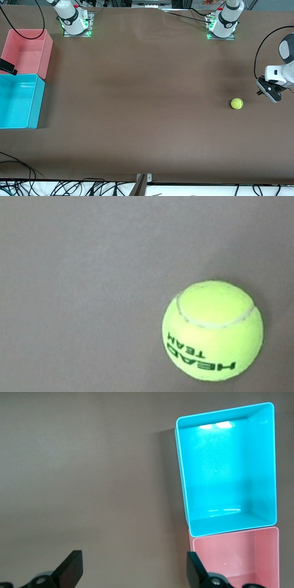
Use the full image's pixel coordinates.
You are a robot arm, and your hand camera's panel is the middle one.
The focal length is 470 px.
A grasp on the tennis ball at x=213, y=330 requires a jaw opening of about 64 mm.
